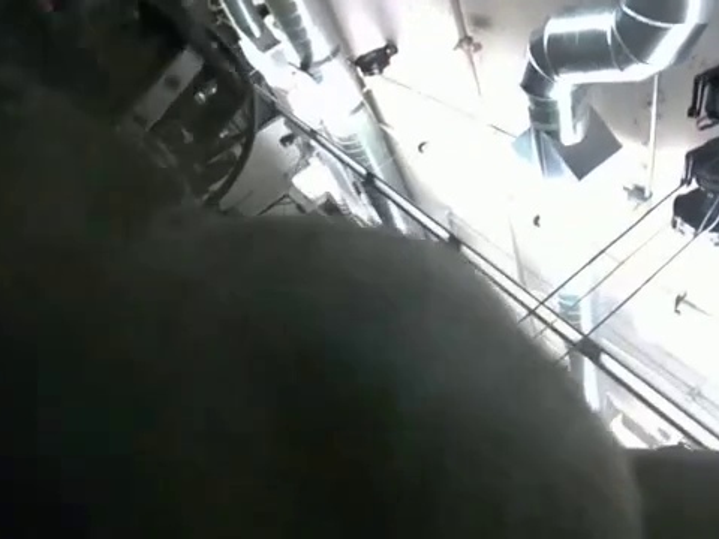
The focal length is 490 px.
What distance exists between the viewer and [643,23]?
158.1 cm

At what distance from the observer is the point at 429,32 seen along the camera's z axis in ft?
10.194

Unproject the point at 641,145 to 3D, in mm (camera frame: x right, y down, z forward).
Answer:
(1357, -593, 2233)

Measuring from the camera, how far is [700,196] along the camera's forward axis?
2.033 m

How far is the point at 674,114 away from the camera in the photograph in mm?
2010

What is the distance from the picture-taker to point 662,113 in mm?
2053

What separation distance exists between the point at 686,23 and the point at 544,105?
71.9 cm

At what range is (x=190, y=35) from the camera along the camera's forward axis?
187mm

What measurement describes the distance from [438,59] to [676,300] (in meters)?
2.103

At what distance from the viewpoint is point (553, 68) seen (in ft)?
6.629

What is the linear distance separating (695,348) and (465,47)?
227.3 cm

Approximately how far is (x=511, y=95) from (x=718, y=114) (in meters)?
1.353

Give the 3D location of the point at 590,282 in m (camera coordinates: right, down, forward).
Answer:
(1.412, 0.078, 2.857)

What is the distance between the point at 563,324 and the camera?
2.941 m

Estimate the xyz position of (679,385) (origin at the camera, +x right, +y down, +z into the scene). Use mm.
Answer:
(2056, 747, 2952)

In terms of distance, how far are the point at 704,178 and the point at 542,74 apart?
81.5 centimetres

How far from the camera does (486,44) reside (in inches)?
109.69
